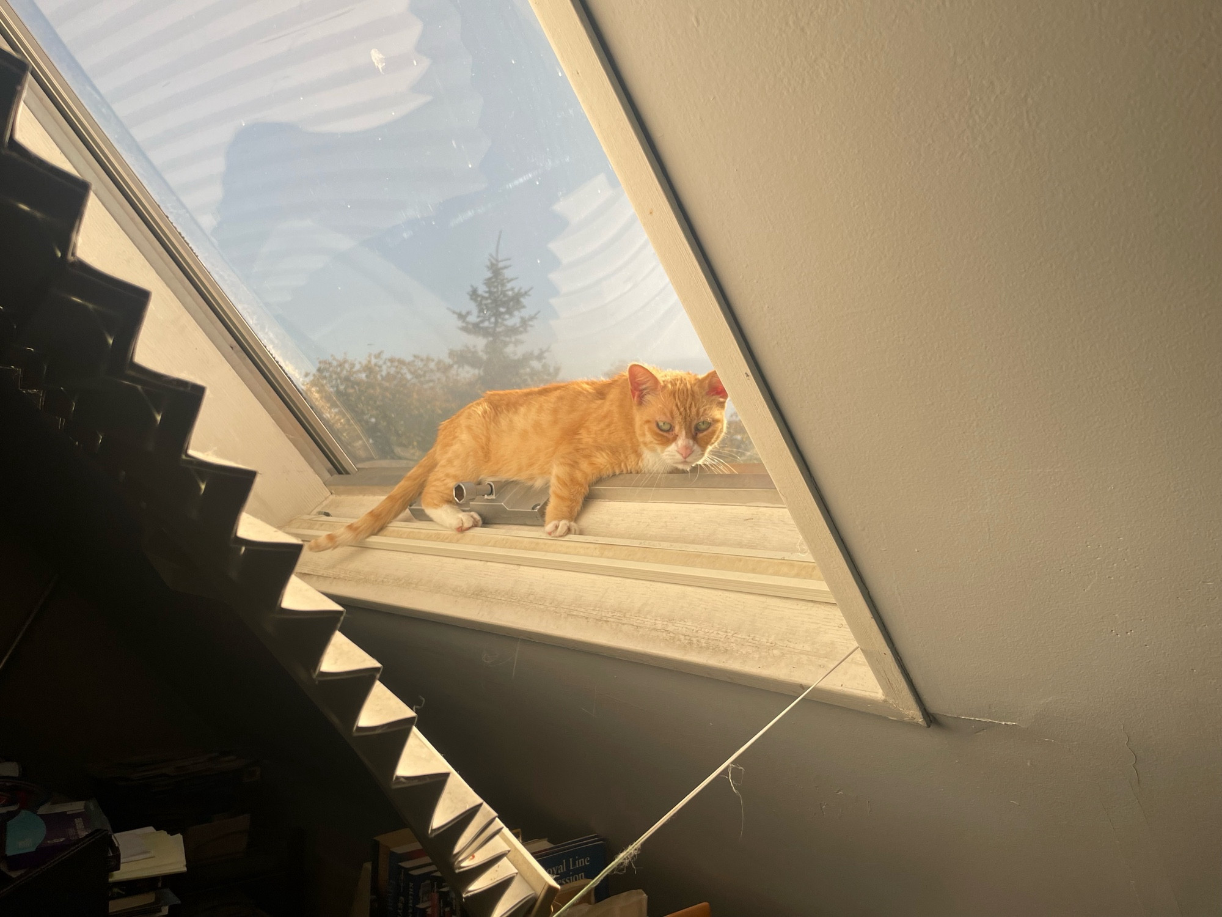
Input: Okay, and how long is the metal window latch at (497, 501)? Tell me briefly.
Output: 0.178 m.
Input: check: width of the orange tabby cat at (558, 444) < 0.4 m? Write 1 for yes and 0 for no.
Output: 1
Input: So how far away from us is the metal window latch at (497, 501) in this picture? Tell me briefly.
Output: Close to 1.167 m.
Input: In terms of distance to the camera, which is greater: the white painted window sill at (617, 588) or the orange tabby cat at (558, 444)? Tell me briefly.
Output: That's the orange tabby cat.
